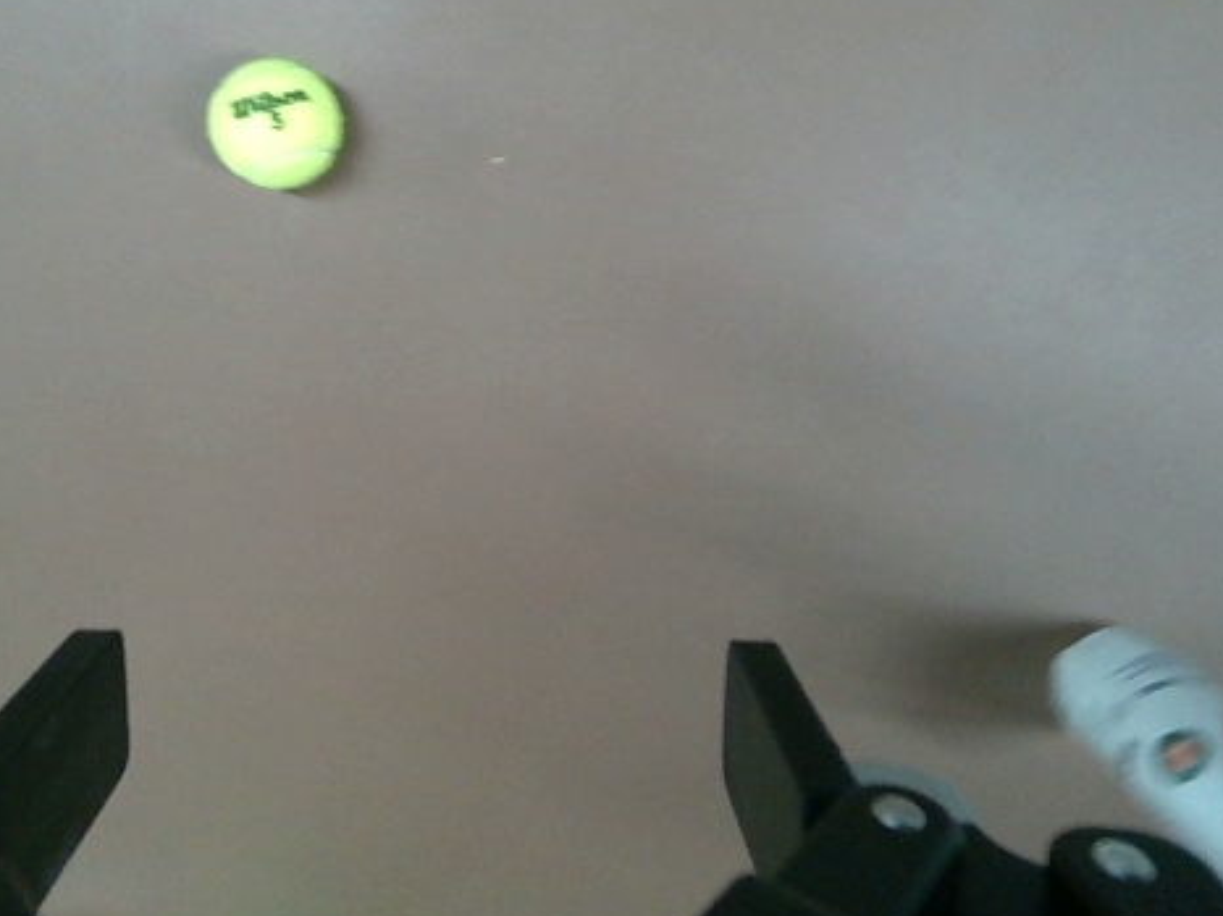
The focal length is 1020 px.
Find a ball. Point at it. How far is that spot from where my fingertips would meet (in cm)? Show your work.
Where the fingertips would meet: pixel (427, 697), depth ~ 16.4 cm
Ball: pixel (276, 116), depth ~ 52.3 cm
Forward = object depth - fingertip depth = 52.3 - 16.4 = 35.9 cm
Right of the fingertips ~ -10.0 cm
Down from the fingertips ~ -16.3 cm
Straight-line distance = sqrt(forward**2 + right**2 + down**2) = sqrt(35.9**2 + (-10.0)**2 + (-16.3)**2) = 40.7 cm
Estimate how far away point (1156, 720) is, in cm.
54.1
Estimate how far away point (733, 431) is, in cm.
61.3
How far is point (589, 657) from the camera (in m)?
0.64
